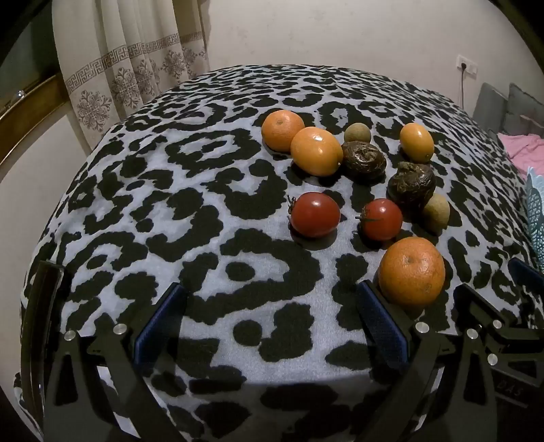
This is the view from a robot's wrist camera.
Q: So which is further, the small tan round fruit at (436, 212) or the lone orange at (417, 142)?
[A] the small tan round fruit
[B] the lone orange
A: B
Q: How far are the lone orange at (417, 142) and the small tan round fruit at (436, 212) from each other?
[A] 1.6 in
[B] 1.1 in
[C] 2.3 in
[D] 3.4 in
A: D
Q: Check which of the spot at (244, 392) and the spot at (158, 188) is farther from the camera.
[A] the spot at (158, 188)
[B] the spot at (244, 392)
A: A
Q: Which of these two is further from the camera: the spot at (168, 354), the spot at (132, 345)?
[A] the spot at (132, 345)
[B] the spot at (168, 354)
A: B
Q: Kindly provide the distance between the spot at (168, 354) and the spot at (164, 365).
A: 0.3 in
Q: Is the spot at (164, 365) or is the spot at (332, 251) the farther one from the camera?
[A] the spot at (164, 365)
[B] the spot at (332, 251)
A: B
